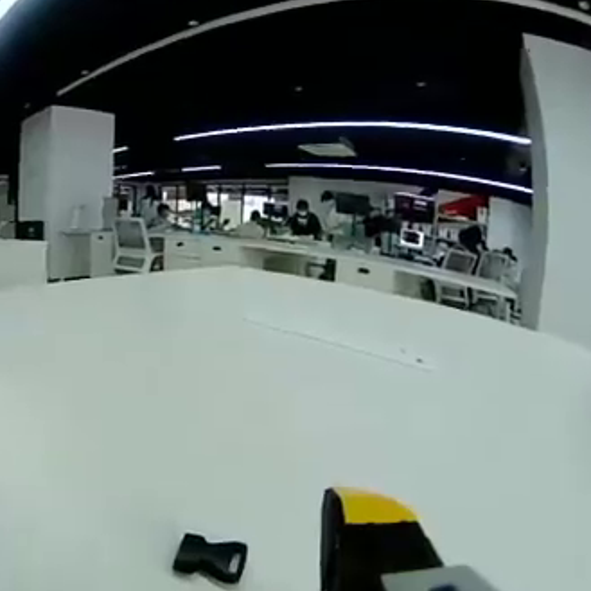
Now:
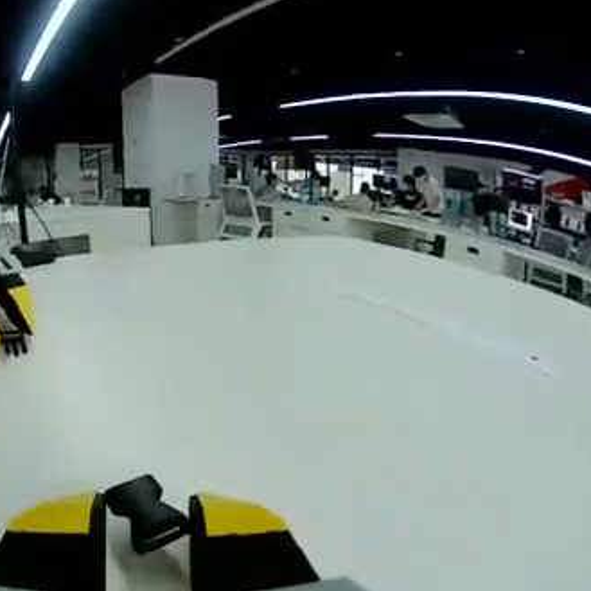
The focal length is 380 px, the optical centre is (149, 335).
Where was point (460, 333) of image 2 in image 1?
[350, 345]
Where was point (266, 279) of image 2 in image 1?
[172, 309]
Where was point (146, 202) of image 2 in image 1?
[40, 234]
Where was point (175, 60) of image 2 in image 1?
[76, 92]
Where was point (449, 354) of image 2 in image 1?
[341, 362]
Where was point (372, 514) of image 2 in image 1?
[296, 475]
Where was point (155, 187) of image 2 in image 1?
[50, 220]
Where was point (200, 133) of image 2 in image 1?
[95, 165]
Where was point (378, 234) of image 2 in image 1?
[269, 261]
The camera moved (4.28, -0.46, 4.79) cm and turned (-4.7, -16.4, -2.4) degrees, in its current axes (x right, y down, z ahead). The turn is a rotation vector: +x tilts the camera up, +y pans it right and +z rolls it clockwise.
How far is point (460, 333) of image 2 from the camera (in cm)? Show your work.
Match in image 1: (350, 345)
Lens distortion: too large to triangulate
Depth by eye ≈ 32.1 cm
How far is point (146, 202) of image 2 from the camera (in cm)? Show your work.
Match in image 1: (40, 234)
Lens distortion: too large to triangulate
Depth by eye ≈ 488.8 cm
